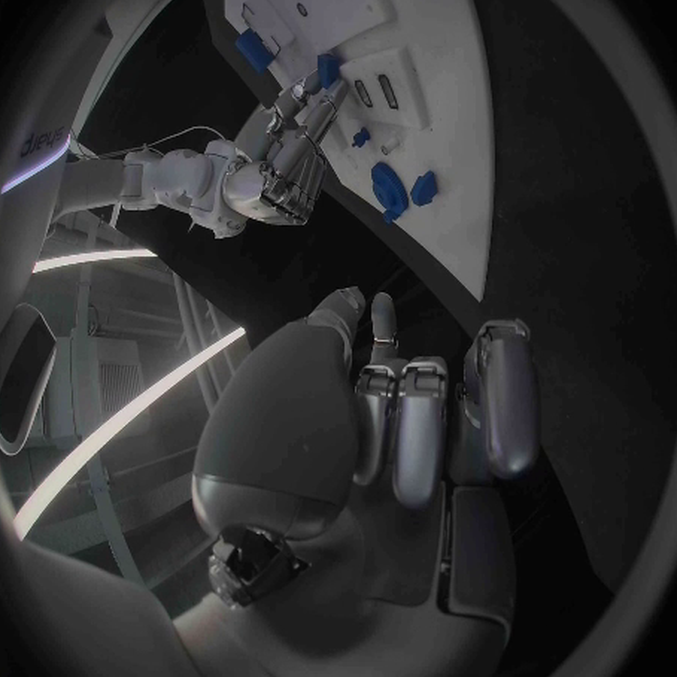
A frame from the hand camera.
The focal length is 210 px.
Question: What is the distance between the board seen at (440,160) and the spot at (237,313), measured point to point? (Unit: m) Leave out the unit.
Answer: 1.641

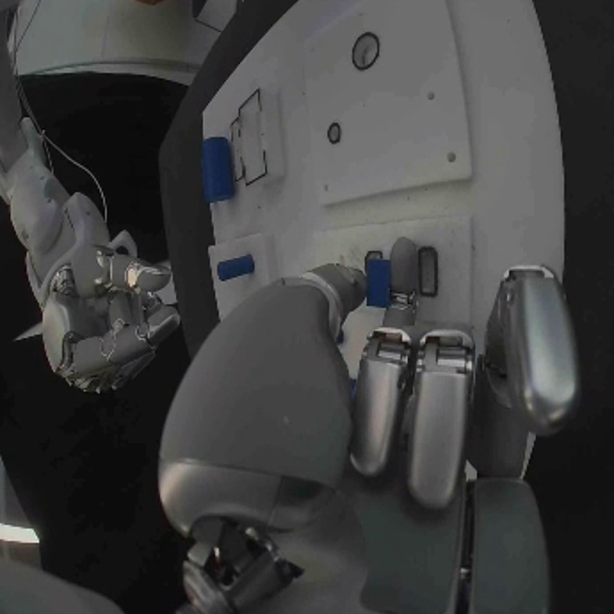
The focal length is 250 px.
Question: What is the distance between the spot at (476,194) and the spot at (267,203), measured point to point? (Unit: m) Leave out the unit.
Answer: 0.187

